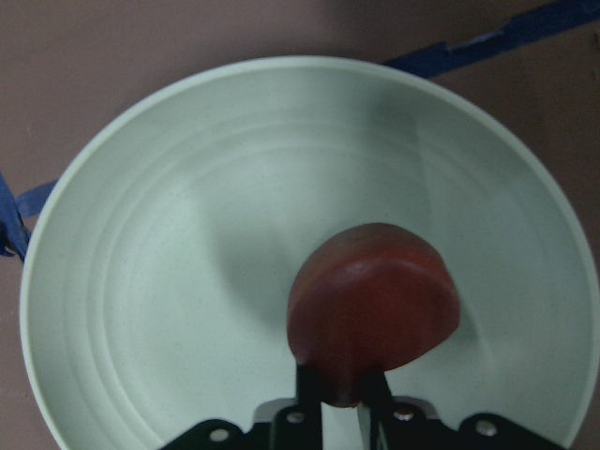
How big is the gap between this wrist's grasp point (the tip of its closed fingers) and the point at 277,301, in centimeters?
3.7

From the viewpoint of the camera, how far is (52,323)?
15.9cm

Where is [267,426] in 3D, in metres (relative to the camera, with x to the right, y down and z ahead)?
(-0.009, 0.051, 0.111)

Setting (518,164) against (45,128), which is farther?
(45,128)

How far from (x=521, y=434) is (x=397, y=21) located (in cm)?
12.7

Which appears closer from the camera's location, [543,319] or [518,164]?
[518,164]

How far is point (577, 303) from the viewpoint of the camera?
0.144 m

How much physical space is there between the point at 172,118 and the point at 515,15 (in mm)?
117

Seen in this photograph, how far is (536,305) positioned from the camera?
154mm

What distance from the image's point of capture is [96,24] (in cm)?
15.1

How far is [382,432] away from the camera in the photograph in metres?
0.110

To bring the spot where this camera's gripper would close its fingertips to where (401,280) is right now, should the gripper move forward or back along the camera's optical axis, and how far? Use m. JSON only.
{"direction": "back", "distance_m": 0.030}

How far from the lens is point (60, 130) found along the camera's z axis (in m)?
0.161

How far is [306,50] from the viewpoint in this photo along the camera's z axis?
5.90 inches

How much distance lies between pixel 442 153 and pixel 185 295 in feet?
0.356

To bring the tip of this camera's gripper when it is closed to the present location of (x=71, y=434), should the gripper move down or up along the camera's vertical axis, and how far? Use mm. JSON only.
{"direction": "down", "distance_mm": 22}

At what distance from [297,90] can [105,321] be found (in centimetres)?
11.5

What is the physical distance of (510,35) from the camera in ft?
0.475

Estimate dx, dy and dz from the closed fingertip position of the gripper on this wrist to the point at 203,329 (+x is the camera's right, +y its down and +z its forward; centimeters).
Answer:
(-5.2, -1.6, 1.3)

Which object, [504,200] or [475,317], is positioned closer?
[504,200]

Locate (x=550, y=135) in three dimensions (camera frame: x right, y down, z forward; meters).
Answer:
(0.087, -0.032, 0.152)

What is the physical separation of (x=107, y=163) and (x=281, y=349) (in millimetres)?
95

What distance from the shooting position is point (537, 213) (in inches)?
5.52

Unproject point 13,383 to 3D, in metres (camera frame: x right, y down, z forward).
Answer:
(-0.128, 0.070, 0.191)

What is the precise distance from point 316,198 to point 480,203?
0.186ft
